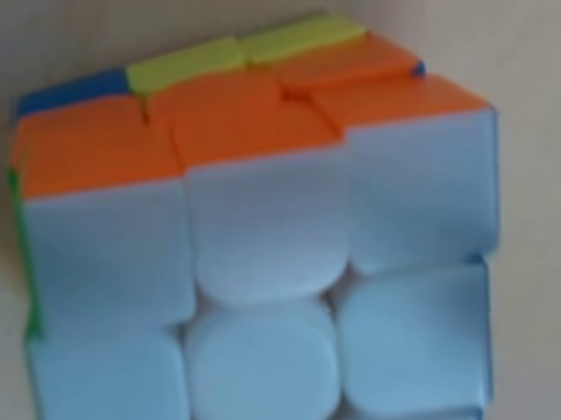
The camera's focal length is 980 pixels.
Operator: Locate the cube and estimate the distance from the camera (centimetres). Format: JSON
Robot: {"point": [261, 330], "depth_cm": 11.1}
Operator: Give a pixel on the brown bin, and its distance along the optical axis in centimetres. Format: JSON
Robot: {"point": null, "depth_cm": null}
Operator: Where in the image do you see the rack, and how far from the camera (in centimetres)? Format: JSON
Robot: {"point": null, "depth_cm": null}
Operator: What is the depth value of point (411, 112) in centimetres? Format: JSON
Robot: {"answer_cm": 10.8}
